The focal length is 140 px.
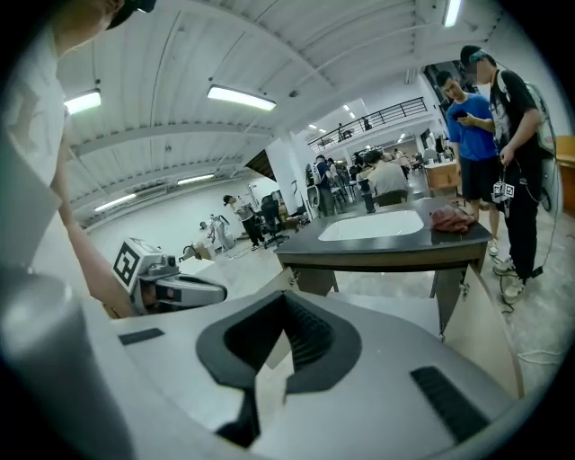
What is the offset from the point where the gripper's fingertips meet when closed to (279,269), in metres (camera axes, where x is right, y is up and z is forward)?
(-0.082, -0.644, 1.929)

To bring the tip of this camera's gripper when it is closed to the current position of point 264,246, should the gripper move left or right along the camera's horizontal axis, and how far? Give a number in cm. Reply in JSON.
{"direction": "left", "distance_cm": 50.1}

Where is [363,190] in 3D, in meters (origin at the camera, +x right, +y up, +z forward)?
(0.423, 0.189, 0.670)

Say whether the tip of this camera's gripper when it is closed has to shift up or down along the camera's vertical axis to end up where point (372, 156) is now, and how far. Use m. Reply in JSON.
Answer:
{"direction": "up", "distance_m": 0.889}

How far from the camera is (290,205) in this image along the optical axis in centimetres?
426.1

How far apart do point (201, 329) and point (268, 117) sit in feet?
12.11

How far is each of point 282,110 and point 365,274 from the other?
11.427 feet

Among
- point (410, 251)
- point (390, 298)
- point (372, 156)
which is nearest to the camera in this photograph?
point (410, 251)

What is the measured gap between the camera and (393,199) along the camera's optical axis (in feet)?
4.30

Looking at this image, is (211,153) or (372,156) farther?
(211,153)

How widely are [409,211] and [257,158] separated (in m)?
4.88

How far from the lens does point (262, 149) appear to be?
387.4 centimetres

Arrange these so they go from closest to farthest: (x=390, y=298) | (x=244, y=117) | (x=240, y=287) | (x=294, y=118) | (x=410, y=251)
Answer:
(x=410, y=251), (x=390, y=298), (x=240, y=287), (x=244, y=117), (x=294, y=118)

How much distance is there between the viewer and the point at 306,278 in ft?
2.54

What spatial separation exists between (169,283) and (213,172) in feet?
15.85

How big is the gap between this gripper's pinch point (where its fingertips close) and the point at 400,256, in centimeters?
40.8

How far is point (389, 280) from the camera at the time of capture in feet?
3.34

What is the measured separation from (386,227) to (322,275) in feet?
1.82

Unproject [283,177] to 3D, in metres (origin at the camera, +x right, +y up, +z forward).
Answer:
(-0.066, 1.447, 4.022)

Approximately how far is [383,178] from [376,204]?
0.32 meters

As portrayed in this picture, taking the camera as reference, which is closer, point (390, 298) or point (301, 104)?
point (390, 298)

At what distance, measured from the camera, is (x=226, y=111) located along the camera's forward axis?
6.554ft

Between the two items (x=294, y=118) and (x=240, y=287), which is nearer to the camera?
(x=240, y=287)

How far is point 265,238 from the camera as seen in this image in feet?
11.84

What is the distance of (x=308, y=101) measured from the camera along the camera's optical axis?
2425 millimetres

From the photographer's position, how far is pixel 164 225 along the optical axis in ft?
11.11

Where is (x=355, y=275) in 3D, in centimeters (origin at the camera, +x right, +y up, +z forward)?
(73.6, -53.5, 129.6)
